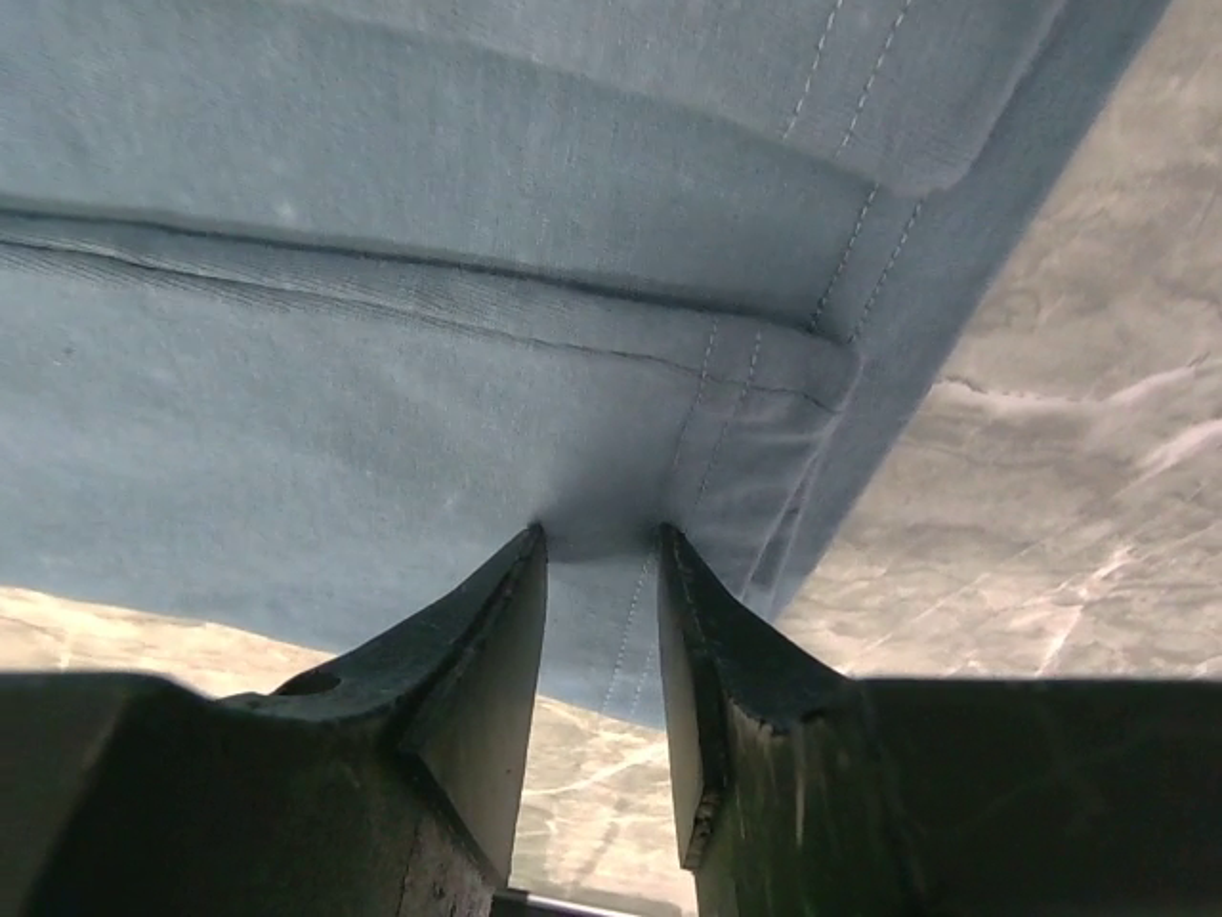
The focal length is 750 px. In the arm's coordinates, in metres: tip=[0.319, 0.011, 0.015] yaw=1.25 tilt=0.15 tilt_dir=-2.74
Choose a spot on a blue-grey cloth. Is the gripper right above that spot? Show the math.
Blue-grey cloth: at (379, 285)
Spot straight below the gripper: (600, 542)
Gap right in the image ≈ -0.033 m
Gap up in the image ≈ 0.057 m
Image right, in the arm's axes = (cos(yaw), sin(yaw)) = (cos(1.25), sin(1.25)) = (0.315, 0.949)
Image up, in the arm's axes = (-sin(yaw), cos(yaw)) = (-0.949, 0.315)
Move = gap right · image right + gap up · image up = -0.033 · (0.315, 0.949) + 0.057 · (-0.949, 0.315) = (-0.064, -0.013) m
Goal = tip + move = (0.319, 0.011) + (-0.064, -0.013) = (0.255, -0.002) m
Length of the move = √((-0.064)² + (-0.013)²) = 0.065 m
Lined up (within 0.02 m)? 0.065 ≥ 0.02, so no
